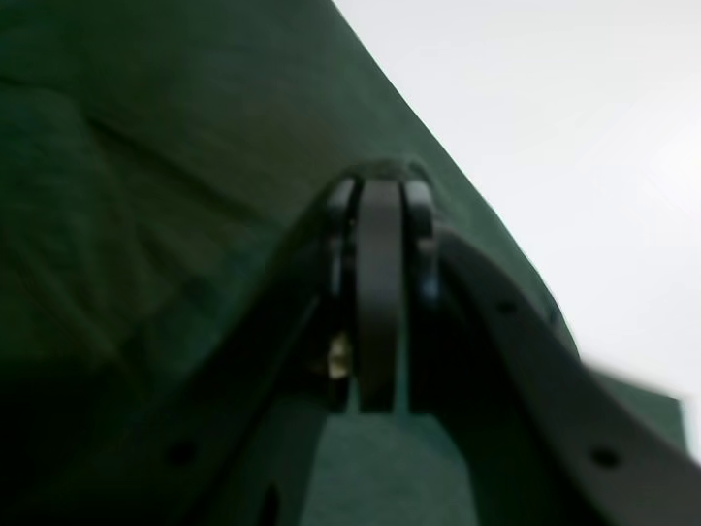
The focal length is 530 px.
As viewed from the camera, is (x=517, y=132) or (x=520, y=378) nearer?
(x=520, y=378)

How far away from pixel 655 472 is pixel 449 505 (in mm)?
273

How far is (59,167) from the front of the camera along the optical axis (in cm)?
29.5

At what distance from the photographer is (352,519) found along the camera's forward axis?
28.7cm

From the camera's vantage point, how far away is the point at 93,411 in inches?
10.84

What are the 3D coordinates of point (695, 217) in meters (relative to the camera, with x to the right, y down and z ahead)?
(0.250, -0.033, 0.367)

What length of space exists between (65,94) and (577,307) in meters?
0.328

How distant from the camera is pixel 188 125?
31.2 centimetres

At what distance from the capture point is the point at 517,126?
1.157 ft

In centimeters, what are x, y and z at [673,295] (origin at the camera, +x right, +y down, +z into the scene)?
(22.3, 2.2, 35.1)

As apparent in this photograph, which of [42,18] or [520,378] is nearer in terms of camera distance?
[520,378]

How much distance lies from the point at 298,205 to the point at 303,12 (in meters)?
0.127

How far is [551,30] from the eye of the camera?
0.373m

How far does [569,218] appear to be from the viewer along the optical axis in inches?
13.66

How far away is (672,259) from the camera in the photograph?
0.356m

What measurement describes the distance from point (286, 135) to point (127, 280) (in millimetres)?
121

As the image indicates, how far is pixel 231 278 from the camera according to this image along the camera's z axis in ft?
0.985

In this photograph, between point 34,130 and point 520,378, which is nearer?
point 520,378

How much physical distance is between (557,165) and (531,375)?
0.320m

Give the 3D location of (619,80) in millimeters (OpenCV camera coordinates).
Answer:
(198, -135, 377)

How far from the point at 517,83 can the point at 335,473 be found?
0.276 meters
